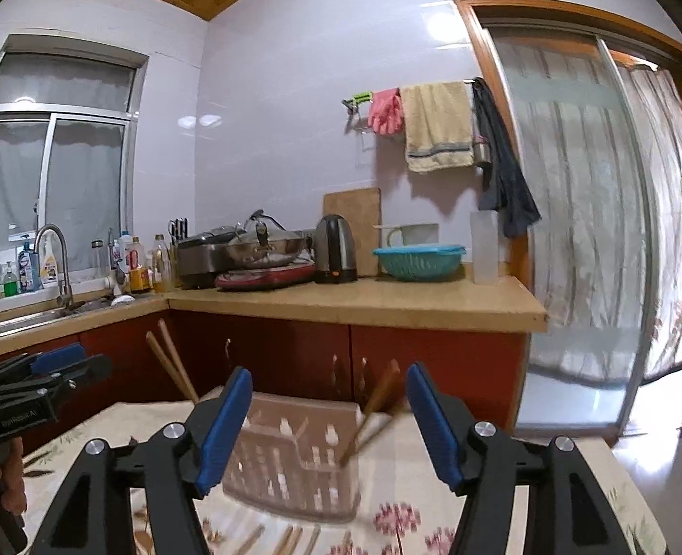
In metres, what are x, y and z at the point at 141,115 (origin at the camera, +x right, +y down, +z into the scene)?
(-1.166, -0.997, 1.259)

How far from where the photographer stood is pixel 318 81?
3.958 ft

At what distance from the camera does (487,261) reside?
785 millimetres

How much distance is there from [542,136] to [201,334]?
1.61 m

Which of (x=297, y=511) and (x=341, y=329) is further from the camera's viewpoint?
(x=341, y=329)

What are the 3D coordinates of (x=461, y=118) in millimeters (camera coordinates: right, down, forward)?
(441, -580, 892)

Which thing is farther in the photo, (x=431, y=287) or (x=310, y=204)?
(x=310, y=204)

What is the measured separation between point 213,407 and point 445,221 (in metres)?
1.09

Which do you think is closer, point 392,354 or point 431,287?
point 392,354

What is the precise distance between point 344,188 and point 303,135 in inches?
13.91

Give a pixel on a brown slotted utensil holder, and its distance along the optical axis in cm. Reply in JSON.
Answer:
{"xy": [297, 463], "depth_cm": 24.9}

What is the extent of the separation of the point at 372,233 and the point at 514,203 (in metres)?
0.54

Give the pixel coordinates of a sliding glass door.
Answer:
[580, 242]

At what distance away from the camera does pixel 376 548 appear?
0.21 m

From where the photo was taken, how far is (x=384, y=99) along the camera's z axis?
0.97 metres

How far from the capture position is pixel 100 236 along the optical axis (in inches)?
49.56

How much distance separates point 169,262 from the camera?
3.753 ft

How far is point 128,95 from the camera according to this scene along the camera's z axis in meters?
1.29

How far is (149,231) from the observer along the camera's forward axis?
1.40 metres
